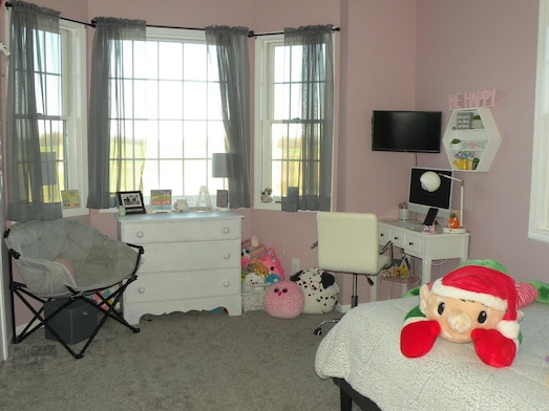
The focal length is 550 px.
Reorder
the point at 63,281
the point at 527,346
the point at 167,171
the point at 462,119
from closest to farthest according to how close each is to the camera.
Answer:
the point at 527,346 < the point at 63,281 < the point at 462,119 < the point at 167,171

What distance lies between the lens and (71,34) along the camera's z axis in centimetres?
448

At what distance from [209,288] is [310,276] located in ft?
2.87

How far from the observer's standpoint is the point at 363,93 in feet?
15.6

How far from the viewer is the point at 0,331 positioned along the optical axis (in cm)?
350

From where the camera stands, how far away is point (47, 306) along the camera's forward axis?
3.98 meters

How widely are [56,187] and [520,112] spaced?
135 inches

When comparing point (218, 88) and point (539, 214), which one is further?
point (218, 88)

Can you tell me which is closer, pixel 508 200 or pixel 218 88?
pixel 508 200

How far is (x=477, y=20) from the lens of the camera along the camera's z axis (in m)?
4.16

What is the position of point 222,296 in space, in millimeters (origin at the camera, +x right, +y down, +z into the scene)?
(-443, 764, 4599)

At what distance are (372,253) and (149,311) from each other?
182 centimetres

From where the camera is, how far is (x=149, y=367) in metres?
3.55

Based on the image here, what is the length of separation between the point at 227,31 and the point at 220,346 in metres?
2.70

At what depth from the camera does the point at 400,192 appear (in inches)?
195

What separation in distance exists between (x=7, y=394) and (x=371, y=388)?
6.85ft

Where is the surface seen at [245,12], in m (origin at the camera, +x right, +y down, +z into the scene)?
(-0.27, -1.77, 4.99)

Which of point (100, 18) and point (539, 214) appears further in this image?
point (100, 18)

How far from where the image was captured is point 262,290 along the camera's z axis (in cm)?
480

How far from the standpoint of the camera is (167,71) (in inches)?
192

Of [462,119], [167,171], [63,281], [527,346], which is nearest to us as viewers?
[527,346]

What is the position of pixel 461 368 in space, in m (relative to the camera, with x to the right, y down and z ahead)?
(0.70, 0.62, 2.10)

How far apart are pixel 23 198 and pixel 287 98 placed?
7.84 feet
